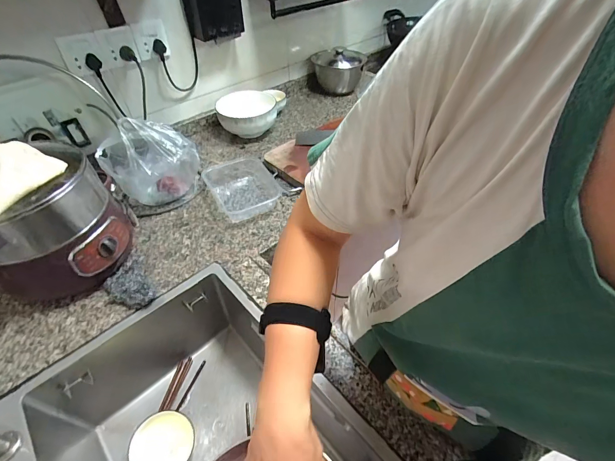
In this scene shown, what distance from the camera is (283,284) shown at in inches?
13.07

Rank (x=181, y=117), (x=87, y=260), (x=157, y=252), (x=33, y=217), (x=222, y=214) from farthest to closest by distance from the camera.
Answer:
(x=181, y=117), (x=222, y=214), (x=157, y=252), (x=87, y=260), (x=33, y=217)

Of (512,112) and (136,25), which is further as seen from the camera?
(136,25)

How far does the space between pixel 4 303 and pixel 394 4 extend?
1694mm

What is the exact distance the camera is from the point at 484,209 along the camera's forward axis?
0.212m

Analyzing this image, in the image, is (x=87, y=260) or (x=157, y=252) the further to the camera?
(x=157, y=252)

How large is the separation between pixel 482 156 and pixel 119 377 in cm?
79.6

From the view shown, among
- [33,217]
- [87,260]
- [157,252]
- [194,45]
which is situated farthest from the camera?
[194,45]

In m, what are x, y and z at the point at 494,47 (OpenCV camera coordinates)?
(0.107, -0.105, 0.180)

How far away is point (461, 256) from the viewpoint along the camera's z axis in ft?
0.781

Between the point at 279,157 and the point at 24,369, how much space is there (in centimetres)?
71.3

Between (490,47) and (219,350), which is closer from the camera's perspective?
(490,47)

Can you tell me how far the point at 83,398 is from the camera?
0.636 m

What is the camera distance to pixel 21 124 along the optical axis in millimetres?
742

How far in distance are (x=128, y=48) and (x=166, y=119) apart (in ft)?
0.710

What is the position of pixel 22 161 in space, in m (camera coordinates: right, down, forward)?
(-0.451, -0.109, 0.499)

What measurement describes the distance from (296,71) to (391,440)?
1243mm

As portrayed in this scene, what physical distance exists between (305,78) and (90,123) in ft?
2.632

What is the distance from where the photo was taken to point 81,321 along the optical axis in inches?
23.48

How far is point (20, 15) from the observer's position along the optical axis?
26.99 inches

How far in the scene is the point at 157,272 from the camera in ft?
2.189

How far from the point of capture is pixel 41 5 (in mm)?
703

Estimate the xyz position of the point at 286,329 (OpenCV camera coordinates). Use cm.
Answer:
(-2.1, 9.8, 31.2)
